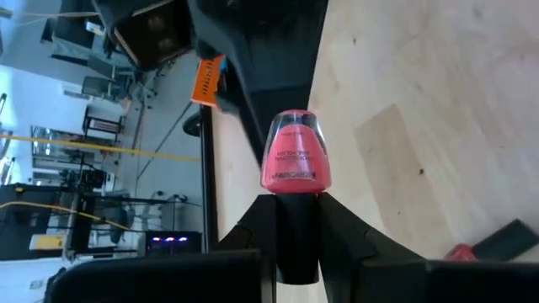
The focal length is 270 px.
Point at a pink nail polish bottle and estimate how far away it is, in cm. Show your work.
Pixel: (296, 156)
Edges: (296, 109), (296, 193)
Size in pixels = 193 - 109 = 84 px
Real size ~ 3.0 cm
Depth = focal length * real size / size in pixels = 270 * 3.0 / 84 = 9.6 cm
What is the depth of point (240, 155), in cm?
44.0
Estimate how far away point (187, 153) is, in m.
3.067
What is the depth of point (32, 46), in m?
4.063
